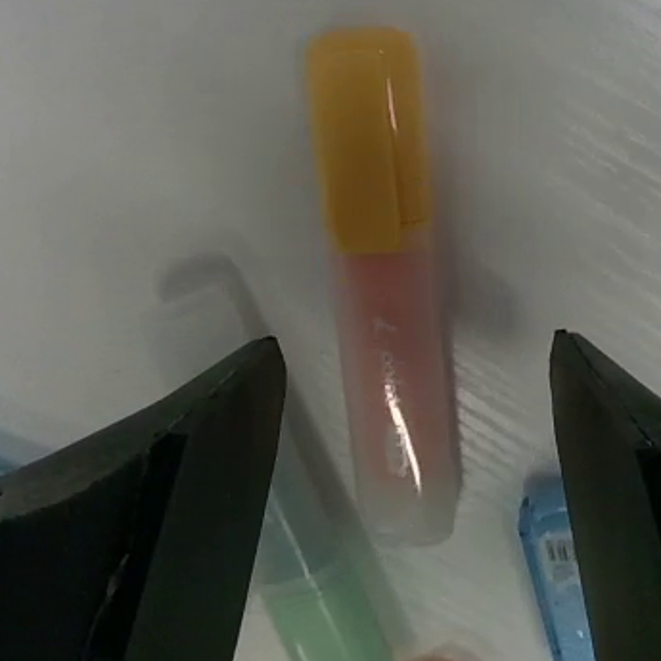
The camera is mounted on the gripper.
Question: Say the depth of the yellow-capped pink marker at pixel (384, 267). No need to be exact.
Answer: about 6 in

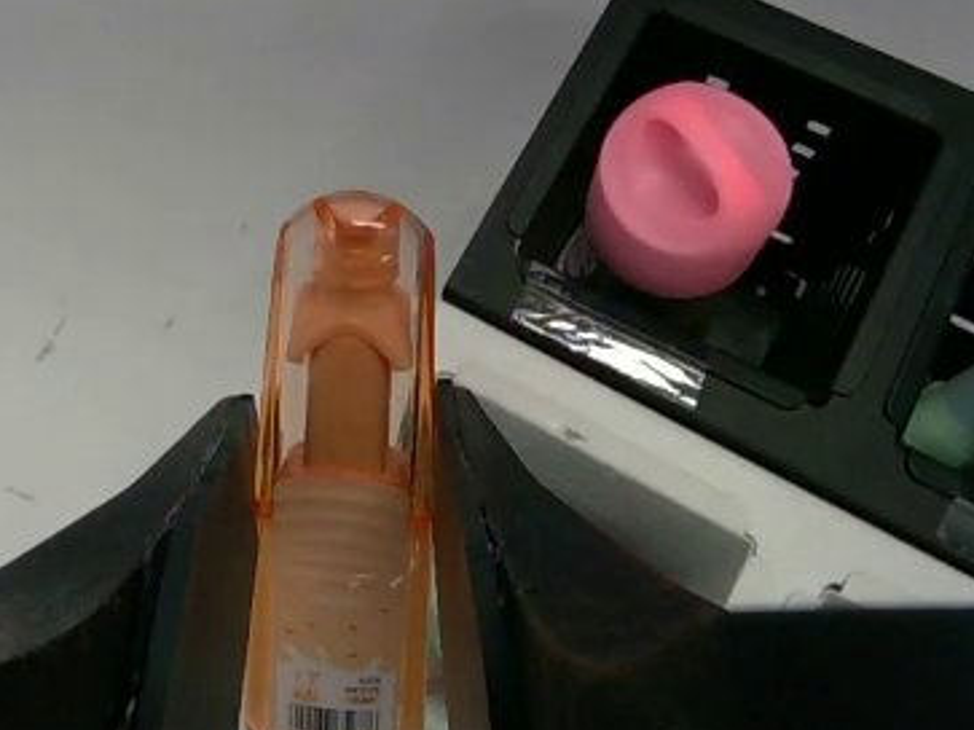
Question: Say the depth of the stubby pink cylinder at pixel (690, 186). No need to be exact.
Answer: about 9 in

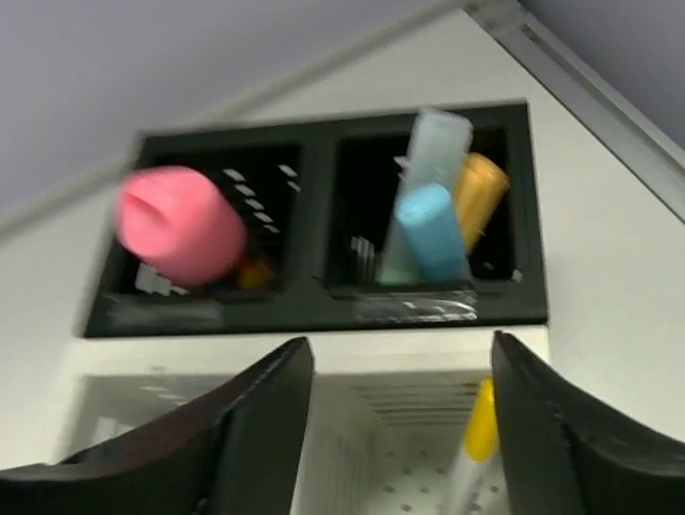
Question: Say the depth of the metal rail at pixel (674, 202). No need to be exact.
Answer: about 15 in

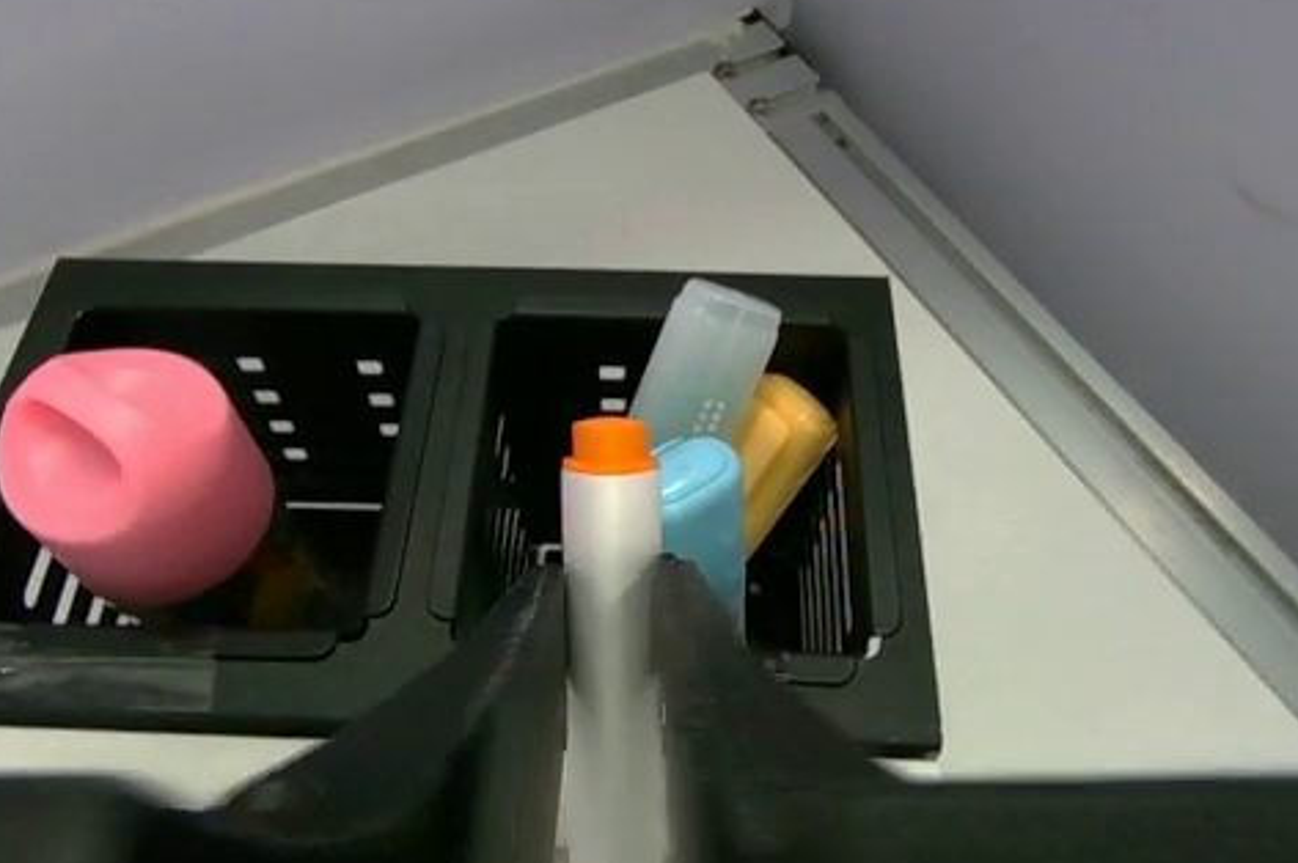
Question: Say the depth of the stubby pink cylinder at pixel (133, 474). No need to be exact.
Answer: about 7 in

